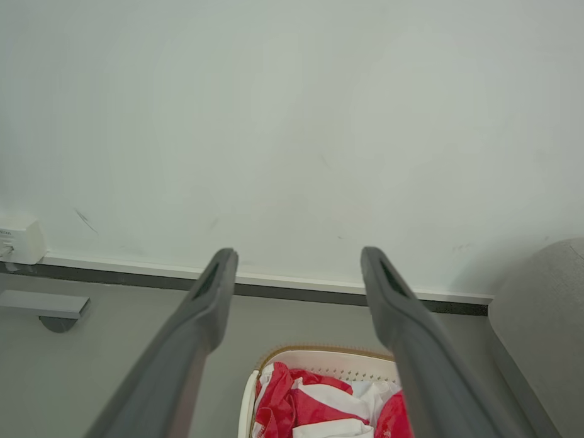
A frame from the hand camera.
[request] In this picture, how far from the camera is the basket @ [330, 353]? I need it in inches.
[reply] 19
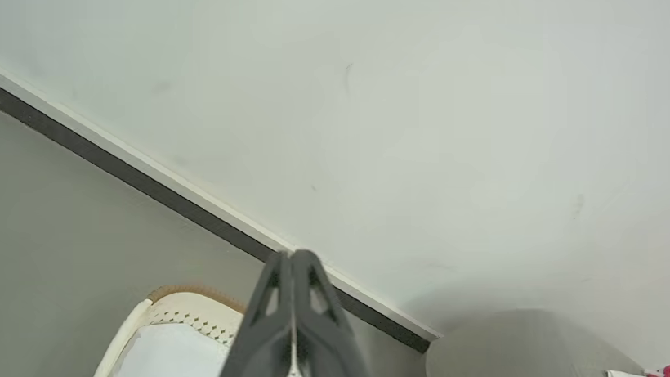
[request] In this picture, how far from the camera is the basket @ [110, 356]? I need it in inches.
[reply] 12
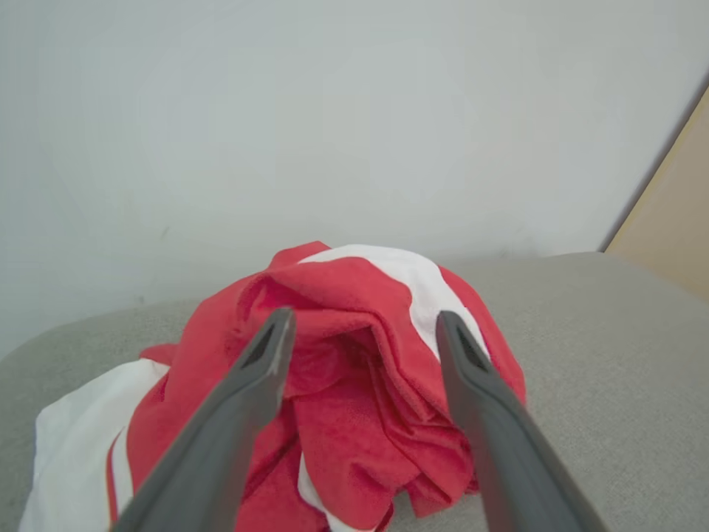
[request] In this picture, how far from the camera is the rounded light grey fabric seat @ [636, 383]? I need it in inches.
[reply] 12
